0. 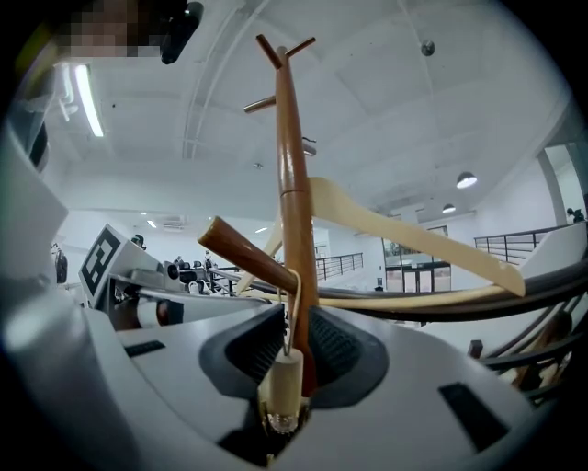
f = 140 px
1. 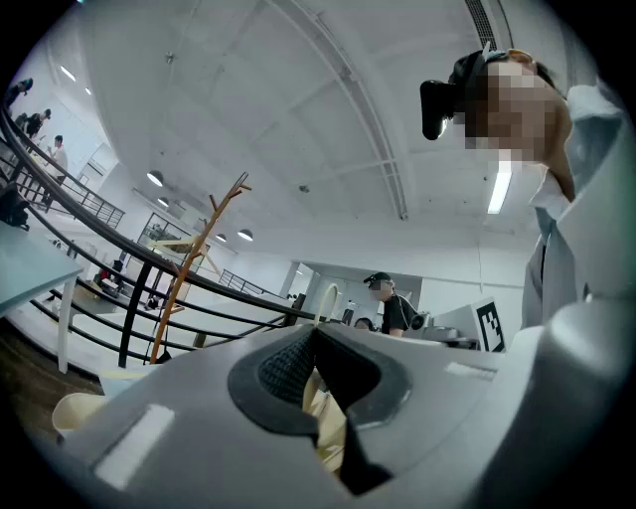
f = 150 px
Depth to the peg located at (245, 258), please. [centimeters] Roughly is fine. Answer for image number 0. It's 8 centimeters away.
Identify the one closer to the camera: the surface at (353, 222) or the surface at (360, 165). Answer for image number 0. The surface at (353, 222).
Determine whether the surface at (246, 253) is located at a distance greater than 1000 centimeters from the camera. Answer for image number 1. no
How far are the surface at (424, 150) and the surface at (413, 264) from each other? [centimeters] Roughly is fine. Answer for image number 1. Approximately 198 centimeters.
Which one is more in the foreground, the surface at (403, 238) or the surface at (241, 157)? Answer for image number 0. That's the surface at (403, 238).
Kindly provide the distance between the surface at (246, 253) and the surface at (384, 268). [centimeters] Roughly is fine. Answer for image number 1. Straight line: 558 centimeters.
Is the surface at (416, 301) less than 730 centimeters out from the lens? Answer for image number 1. yes
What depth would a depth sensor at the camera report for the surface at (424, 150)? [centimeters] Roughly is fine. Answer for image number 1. Depth: 168 centimeters.
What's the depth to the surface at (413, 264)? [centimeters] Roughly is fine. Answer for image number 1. 258 centimeters.
